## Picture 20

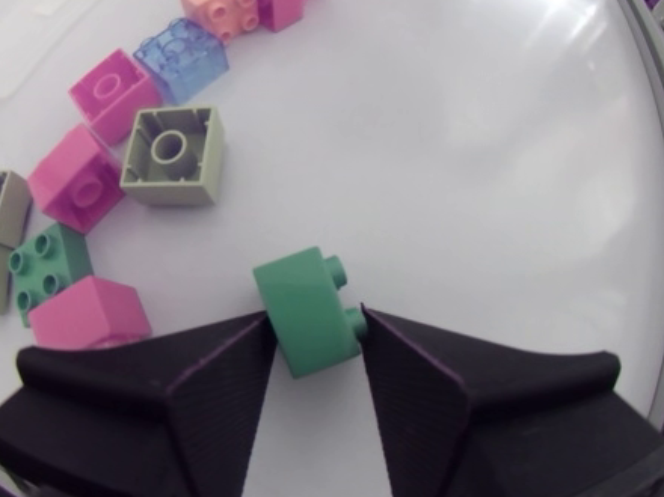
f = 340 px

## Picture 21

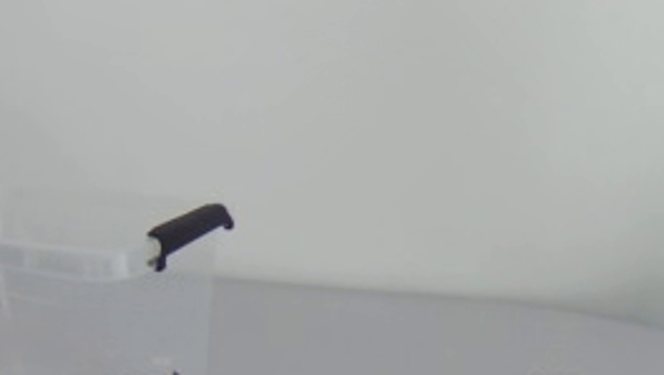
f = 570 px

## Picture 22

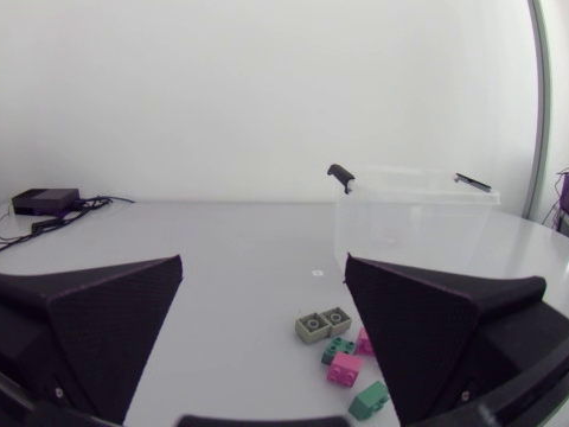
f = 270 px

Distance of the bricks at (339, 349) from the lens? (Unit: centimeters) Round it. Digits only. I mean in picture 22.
28
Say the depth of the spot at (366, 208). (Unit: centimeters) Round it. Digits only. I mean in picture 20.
13
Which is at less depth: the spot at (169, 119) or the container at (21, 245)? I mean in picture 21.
container at (21, 245)
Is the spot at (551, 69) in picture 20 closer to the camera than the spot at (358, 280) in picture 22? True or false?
False.
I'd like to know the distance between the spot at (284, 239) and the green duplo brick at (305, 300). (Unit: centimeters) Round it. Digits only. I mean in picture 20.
4
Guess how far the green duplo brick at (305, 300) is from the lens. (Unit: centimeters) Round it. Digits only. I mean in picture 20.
9
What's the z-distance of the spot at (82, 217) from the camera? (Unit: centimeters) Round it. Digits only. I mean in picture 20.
11
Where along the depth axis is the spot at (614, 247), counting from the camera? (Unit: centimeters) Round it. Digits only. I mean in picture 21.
75
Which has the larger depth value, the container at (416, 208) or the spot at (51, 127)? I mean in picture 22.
spot at (51, 127)
